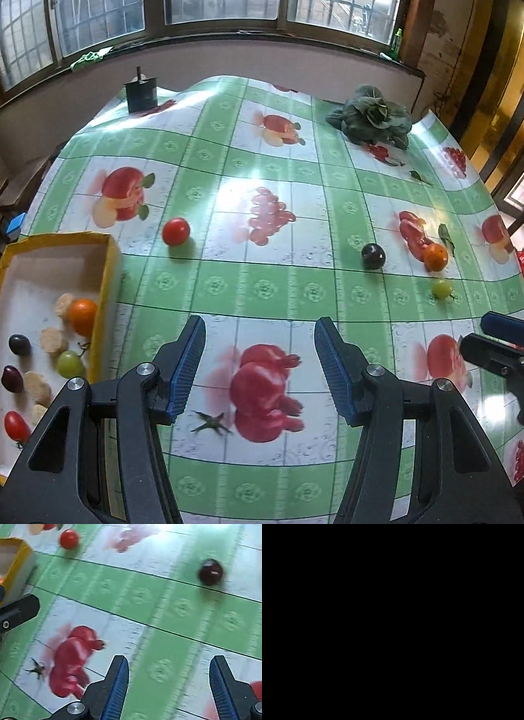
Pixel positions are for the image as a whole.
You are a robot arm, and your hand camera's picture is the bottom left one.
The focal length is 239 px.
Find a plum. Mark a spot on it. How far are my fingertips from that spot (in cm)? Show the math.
Where the fingertips would meet: pixel (166, 668), depth ~ 12.9 cm
Plum: pixel (210, 571), depth ~ 23.8 cm
Ahead = object depth - fingertip depth = 23.8 - 12.9 = 10.9 cm
Right of the fingertips ~ 4.5 cm
Down from the fingertips ~ -6.8 cm
Total distance = sqrt(ahead**2 + right**2 + down**2) = sqrt(10.9**2 + 4.5**2 + (-6.8)**2) = 13.6 cm
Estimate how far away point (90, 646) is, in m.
0.254
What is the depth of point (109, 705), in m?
0.081
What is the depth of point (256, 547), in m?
0.263
